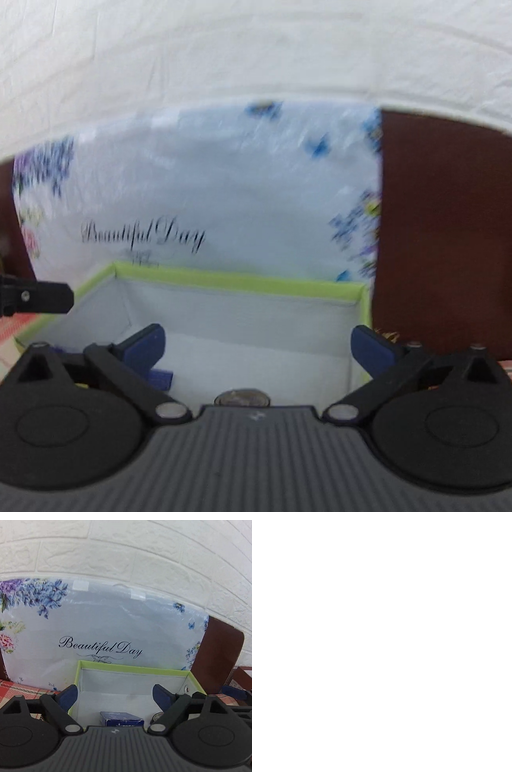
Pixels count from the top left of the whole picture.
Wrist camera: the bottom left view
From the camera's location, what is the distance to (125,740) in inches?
2.01

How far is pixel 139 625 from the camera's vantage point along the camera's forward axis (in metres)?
0.281

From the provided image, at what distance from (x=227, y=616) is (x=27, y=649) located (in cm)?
52.0

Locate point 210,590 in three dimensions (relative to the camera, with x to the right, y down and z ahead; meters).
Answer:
(0.213, -0.139, 0.298)

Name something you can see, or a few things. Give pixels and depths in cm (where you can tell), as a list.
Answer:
- green open box (136, 668): 31.7 cm
- blue medicine box (121, 720): 18.1 cm
- brown box (250, 677)
- black tape roll (156, 716)

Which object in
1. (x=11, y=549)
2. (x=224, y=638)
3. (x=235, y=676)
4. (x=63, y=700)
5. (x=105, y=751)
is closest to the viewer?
(x=105, y=751)

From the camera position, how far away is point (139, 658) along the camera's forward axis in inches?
12.29

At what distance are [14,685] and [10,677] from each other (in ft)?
0.076

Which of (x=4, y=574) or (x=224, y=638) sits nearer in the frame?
(x=4, y=574)

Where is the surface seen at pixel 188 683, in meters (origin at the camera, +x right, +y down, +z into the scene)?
(0.163, 0.095, 0.339)

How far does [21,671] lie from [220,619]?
53.5 cm

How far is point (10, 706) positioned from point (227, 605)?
47.1 centimetres

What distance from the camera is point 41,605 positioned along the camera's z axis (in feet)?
0.747

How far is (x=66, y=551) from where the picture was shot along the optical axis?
8.50 inches

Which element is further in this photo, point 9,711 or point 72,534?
point 72,534

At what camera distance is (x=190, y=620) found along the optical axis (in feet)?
0.973

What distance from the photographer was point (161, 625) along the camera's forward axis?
0.290m

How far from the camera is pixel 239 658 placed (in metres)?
0.421
